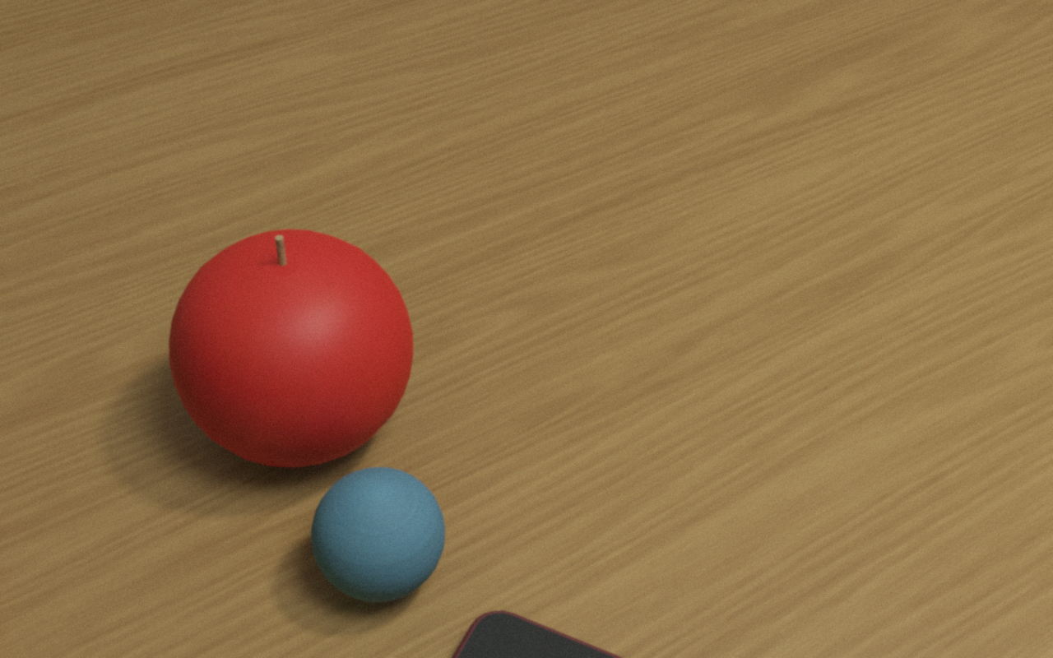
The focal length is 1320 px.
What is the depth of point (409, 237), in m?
0.53
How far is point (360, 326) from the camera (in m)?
0.40
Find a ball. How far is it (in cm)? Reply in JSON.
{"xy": [378, 534], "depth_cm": 37.4}
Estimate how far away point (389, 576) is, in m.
0.38
